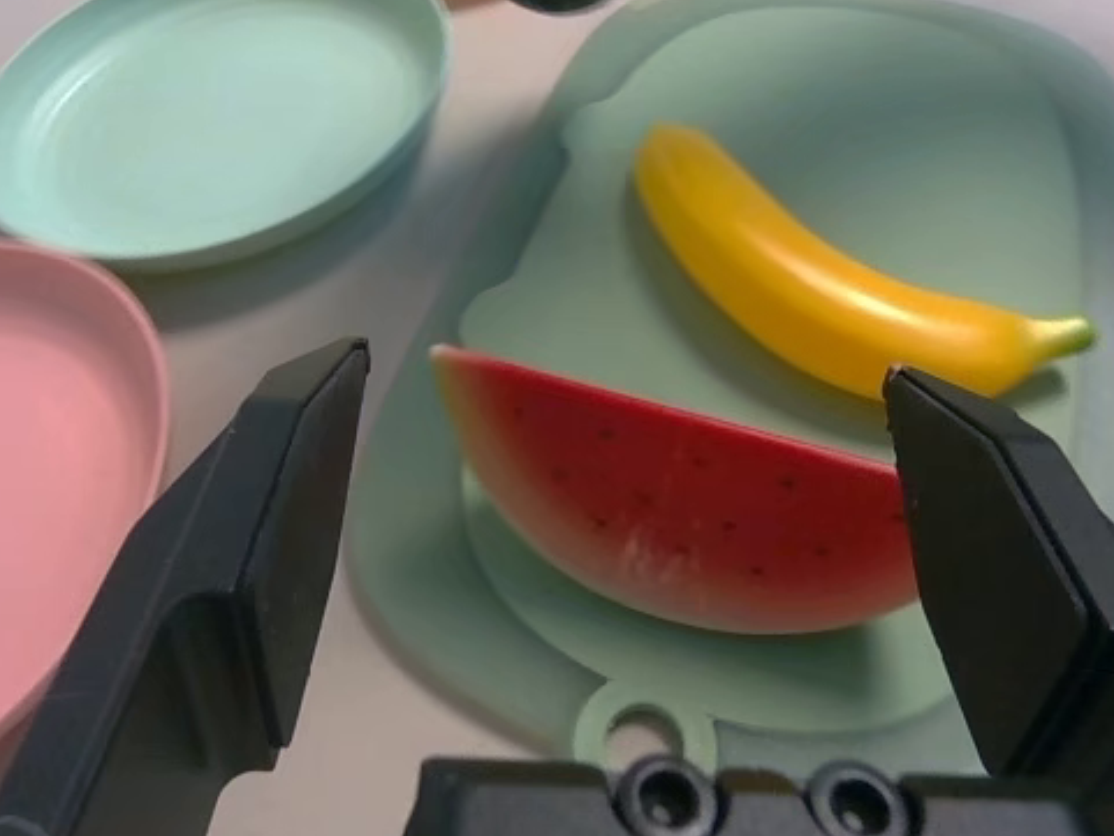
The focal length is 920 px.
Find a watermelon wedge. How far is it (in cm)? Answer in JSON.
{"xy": [702, 519], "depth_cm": 19.3}
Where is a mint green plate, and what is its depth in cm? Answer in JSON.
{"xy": [214, 107], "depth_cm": 37.1}
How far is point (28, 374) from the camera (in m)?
0.288
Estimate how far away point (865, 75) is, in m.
0.345
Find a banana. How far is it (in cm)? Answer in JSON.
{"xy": [825, 311], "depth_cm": 24.6}
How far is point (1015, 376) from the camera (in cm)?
23.7
